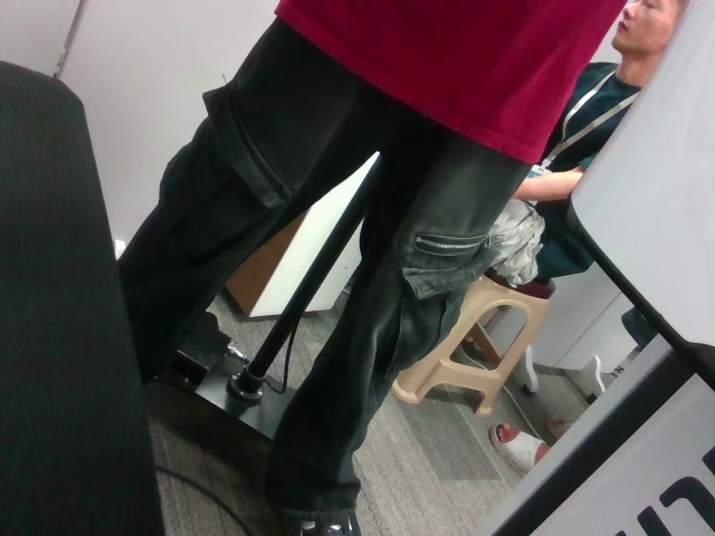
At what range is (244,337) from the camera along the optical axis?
62.51 inches

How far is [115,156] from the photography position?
51.88 inches

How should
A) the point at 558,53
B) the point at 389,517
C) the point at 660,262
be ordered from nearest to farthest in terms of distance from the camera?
the point at 660,262, the point at 558,53, the point at 389,517

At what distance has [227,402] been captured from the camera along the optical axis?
1269 millimetres

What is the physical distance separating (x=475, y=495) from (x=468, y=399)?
1.166 feet

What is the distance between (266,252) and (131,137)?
414 mm

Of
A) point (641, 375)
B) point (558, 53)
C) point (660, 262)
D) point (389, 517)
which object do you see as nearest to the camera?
point (660, 262)

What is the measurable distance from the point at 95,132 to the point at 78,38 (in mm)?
178

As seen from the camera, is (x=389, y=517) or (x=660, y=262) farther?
(x=389, y=517)

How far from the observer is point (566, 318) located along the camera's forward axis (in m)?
2.107

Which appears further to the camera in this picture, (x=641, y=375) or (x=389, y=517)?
(x=389, y=517)

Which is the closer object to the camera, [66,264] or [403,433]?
[66,264]

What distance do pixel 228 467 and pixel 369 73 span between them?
2.557 feet

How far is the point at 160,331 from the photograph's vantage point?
101.8cm

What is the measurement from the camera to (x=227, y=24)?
1227mm

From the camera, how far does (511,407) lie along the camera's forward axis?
1.964 meters

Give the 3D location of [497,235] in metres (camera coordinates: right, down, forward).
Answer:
(0.323, -0.079, 1.494)

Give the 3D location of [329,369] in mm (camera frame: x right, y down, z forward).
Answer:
(-31, 145, 1007)

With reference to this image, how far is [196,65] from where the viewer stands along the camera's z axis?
4.115 feet

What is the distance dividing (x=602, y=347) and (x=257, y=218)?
1675 mm

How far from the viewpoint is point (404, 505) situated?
142.2 centimetres

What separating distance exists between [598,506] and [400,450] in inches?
46.65

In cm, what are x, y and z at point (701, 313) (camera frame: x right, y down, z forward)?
(12.1, 1.5, 23.8)
